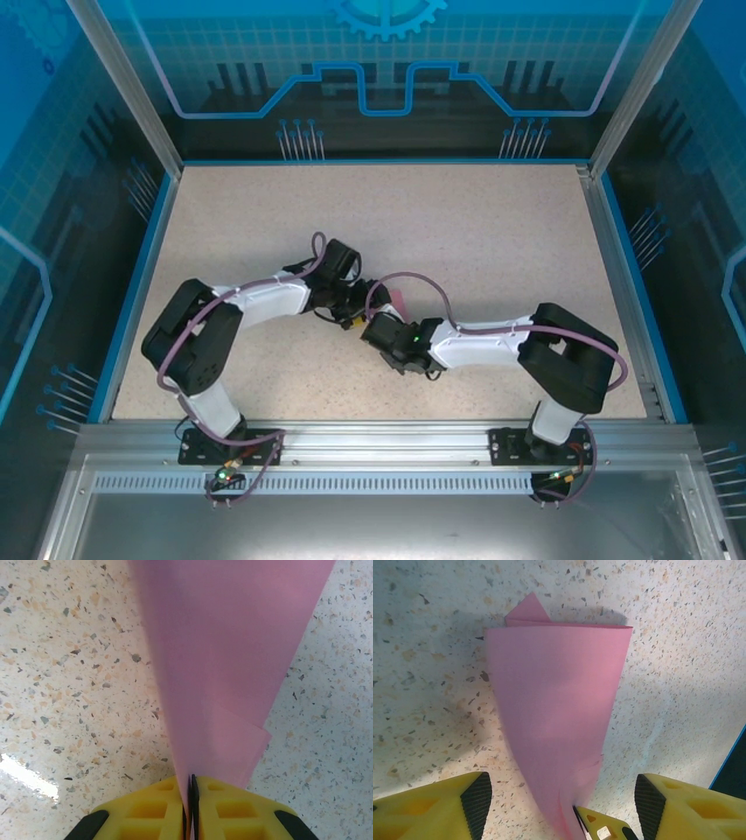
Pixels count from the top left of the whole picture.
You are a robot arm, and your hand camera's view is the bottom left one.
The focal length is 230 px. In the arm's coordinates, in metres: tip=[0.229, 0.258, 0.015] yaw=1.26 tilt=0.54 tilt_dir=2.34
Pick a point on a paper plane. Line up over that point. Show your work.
Paper plane: pixel (233, 648)
Going straight down, the gripper lands at: (186, 781)
Error right in the picture ≈ 0.021 m
Error up in the picture ≈ 0.059 m
Picture right, in the arm's axes = (cos(yaw), sin(yaw)) = (cos(1.26), sin(1.26)) = (0.306, 0.952)
Picture up, in the arm's axes = (-sin(yaw), cos(yaw)) = (-0.952, 0.306)
Move = error right * picture right + error up * picture up = 0.021 * (0.306, 0.952) + 0.059 * (-0.952, 0.306) = (-0.050, 0.038) m
Target = tip + move = (0.229, 0.258) + (-0.050, 0.038) = (0.179, 0.296) m
Distance to move = sqrt((-0.050)^2 + 0.038^2) = 0.063 m
Lined up before the move (within 0.02 m)? 0.063 >= 0.02, so no
